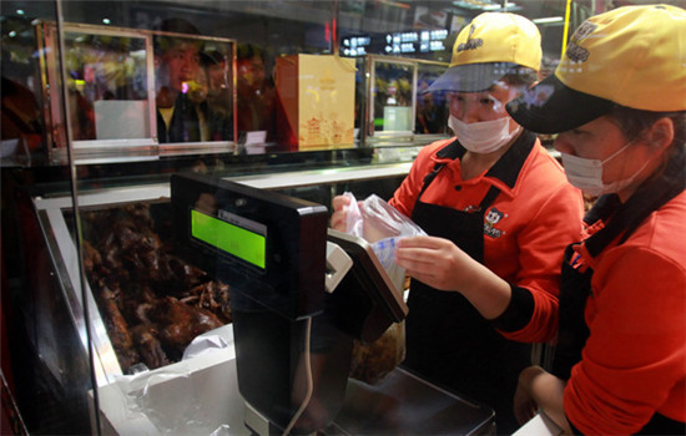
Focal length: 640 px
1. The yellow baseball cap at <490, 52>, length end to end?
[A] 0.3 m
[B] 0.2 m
A
